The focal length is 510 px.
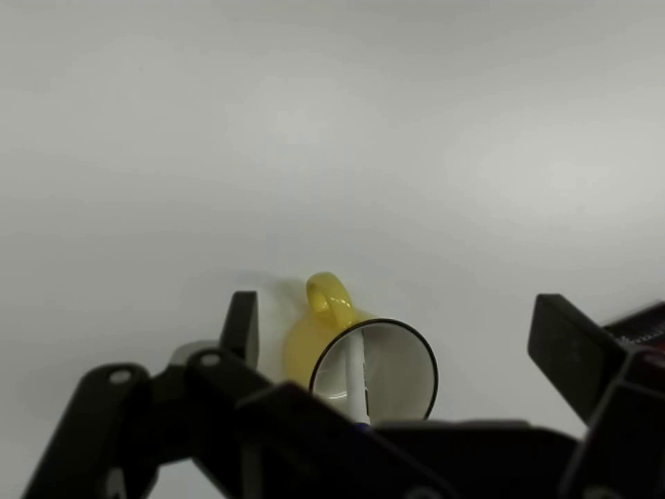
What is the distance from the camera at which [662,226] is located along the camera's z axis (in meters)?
0.54

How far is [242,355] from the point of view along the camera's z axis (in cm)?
12.4

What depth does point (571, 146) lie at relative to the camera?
48.9 cm

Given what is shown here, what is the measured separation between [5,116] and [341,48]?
244 millimetres

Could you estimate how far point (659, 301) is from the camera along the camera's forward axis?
55.0 cm

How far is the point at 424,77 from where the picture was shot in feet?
1.41

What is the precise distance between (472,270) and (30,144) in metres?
0.36

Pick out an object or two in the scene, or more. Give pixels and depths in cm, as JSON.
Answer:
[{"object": "marker", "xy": [355, 374], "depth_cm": 36.7}, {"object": "wallet", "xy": [663, 326], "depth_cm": 54.0}]

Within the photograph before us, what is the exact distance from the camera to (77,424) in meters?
0.09

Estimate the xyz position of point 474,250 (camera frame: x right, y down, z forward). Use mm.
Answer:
(127, 1, 464)

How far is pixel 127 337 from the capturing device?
36.5cm

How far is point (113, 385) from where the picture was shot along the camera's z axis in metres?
0.10

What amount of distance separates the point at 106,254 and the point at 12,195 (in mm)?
71

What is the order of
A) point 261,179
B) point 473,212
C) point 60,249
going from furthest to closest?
1. point 473,212
2. point 261,179
3. point 60,249

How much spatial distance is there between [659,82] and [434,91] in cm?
25.0

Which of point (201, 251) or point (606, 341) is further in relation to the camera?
point (201, 251)

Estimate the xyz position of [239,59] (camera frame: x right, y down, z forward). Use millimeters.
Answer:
(-69, -141, 373)
